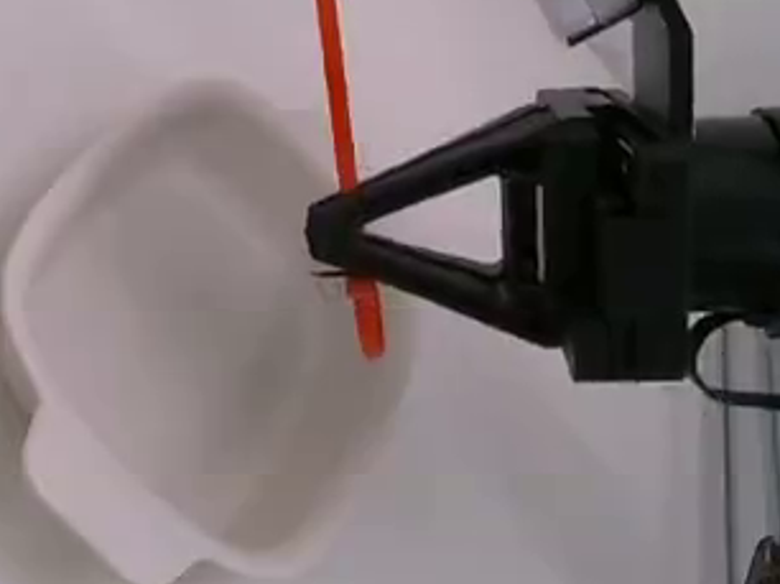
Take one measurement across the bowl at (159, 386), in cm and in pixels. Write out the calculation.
Real size ≈ 15.5 cm
Opposite edges: (94, 147), (292, 572)
Size in pixels = √((292 - 94)² + (572 - 147)²) = 469 px
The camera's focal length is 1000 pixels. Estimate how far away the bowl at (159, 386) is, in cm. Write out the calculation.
Distance from the camera = focal length × real size / size in pixels = 1000 × 15.5 / 469 = 33.0 cm
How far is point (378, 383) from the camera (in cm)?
38.9
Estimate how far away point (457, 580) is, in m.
0.416
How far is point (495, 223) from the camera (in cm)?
59.5
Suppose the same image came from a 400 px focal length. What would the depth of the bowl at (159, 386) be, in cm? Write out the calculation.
Distance from the camera = focal length × real size / size in pixels = 400 × 15.5 / 469 = 13.2 cm
